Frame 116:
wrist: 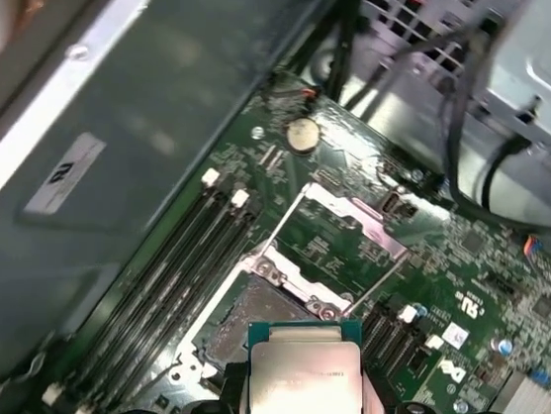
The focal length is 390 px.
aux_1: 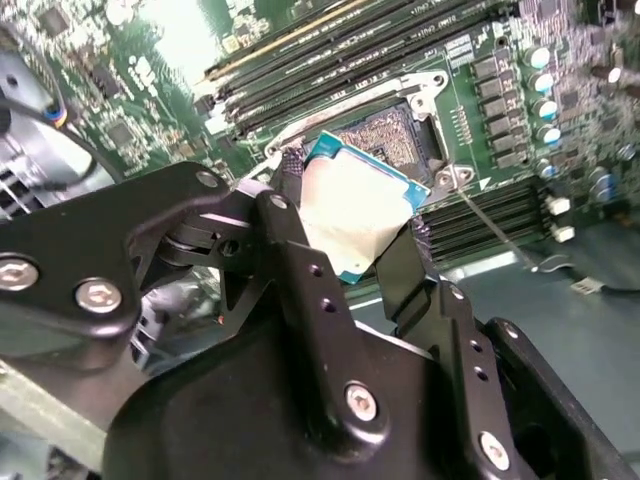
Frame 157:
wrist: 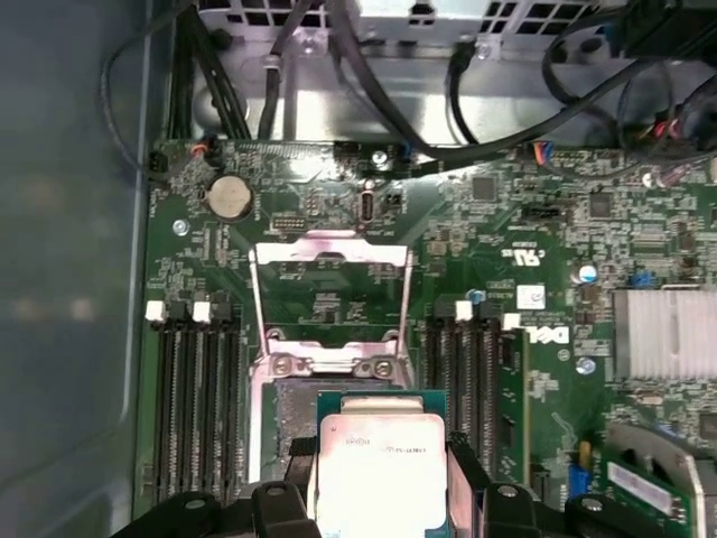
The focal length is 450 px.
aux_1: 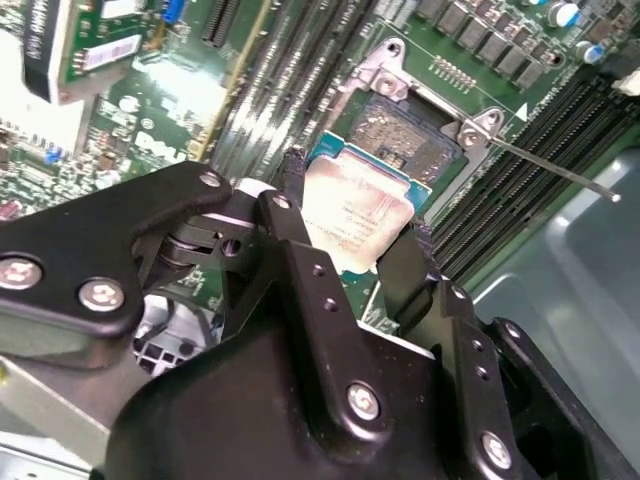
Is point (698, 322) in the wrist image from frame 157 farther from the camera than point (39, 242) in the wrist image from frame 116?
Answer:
yep
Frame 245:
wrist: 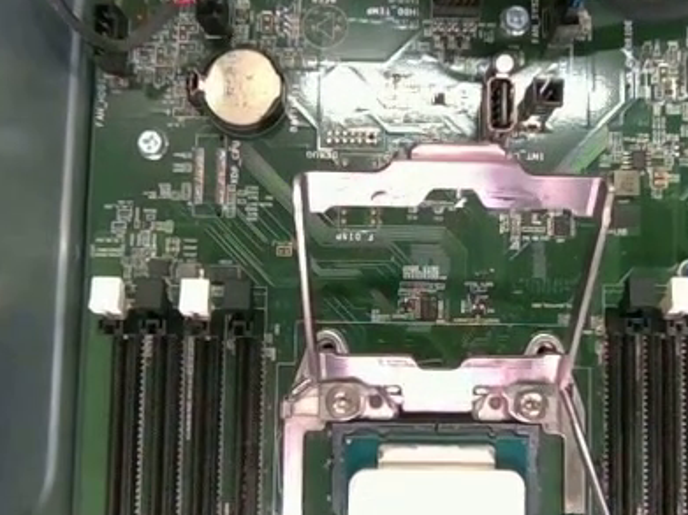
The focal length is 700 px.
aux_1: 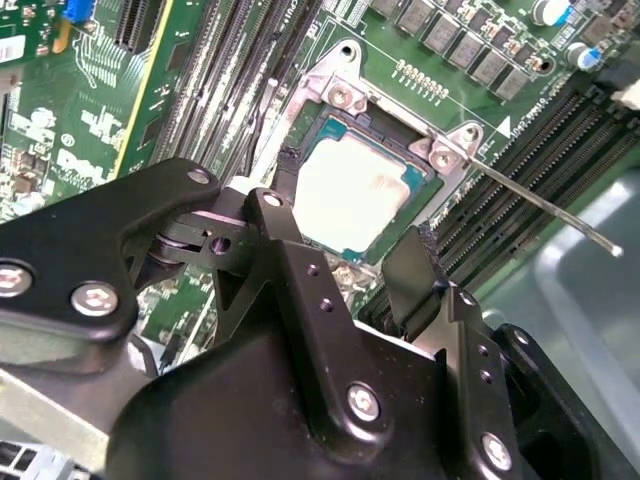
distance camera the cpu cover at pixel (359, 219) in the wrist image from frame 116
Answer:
about 23.8 cm
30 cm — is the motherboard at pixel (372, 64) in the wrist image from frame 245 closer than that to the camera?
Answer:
yep
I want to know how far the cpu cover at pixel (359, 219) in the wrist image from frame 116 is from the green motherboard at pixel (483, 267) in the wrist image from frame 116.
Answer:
about 8.2 cm
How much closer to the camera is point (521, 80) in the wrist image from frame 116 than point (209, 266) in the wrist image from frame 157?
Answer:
5.0 cm
